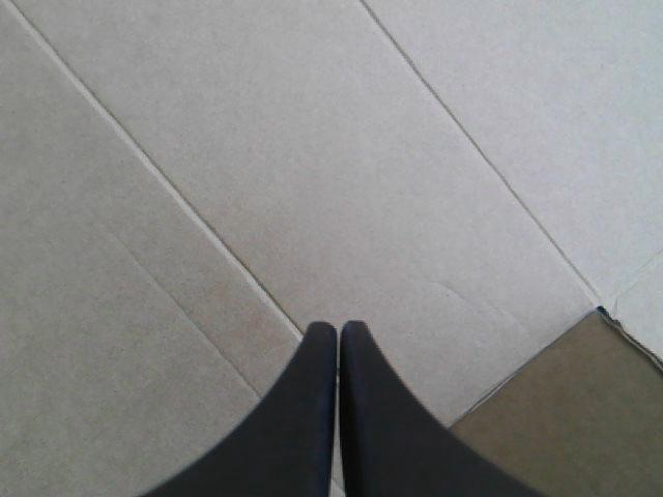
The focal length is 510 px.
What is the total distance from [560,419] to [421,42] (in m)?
0.144

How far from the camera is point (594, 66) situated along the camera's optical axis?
19.6 centimetres

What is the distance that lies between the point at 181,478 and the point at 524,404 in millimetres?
162

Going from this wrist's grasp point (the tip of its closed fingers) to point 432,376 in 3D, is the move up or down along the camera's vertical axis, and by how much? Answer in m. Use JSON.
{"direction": "down", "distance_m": 0.028}

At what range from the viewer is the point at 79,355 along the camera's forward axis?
197 millimetres

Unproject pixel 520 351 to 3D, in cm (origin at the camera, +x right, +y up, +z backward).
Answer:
(7.6, -5.1, -20.5)

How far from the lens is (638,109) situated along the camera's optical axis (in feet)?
0.648

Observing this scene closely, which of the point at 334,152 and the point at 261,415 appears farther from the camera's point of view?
the point at 334,152

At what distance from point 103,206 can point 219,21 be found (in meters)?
0.081

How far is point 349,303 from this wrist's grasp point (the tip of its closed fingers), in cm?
7.8

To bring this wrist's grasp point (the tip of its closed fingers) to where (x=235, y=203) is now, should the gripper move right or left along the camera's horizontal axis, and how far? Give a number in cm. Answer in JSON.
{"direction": "left", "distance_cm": 3.8}

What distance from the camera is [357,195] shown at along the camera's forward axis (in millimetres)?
197

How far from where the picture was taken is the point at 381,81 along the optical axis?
0.193 meters

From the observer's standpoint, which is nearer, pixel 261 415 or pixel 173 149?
pixel 261 415

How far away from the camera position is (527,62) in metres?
0.195

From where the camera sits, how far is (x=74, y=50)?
18.7 centimetres

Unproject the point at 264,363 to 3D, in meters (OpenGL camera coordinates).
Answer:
(-0.026, -0.055, -0.201)

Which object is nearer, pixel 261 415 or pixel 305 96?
pixel 261 415

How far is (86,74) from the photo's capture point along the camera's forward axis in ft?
0.618

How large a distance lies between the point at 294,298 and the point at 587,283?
0.379 feet

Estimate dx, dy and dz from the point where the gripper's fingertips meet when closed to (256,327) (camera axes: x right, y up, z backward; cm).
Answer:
(-3.0, -0.8, -7.7)

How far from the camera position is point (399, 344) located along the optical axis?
203mm

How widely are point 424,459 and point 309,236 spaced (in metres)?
0.134

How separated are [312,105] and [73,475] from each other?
0.171 m

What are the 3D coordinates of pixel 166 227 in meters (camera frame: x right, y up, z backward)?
(-0.062, -0.001, -0.195)
